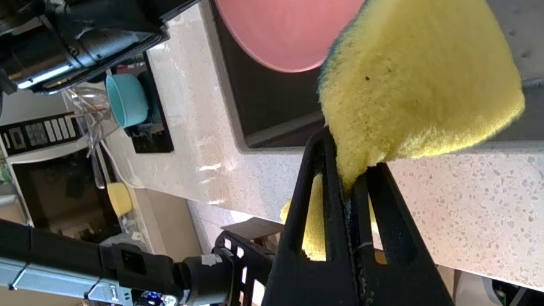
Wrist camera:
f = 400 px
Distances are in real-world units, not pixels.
1. I'd like to know the distance between the point at (132, 107) and the point at (189, 276). No need to be exact.
Approx. 383 millimeters
2. I'd like to know the distance between the point at (44, 254) and the point at (93, 229). No need to be exact.
Approx. 1064 millimeters
3. I'd like to know the distance between the point at (235, 59) and the point at (119, 280). No need to be exact.
Approx. 368 millimeters
4. How far back from the lens is the point at (119, 280)? No need to be exact.
Approx. 596 millimeters
5. Depth-wise, which is further back, the point at (132, 107) or the point at (235, 59)?
The point at (132, 107)
6. From the camera's point of view, is the point at (18, 60) or the point at (189, 276) farther away?
The point at (189, 276)
7. In terms of distance to the camera, which is greater: the point at (44, 254) or the point at (93, 229)?
The point at (93, 229)
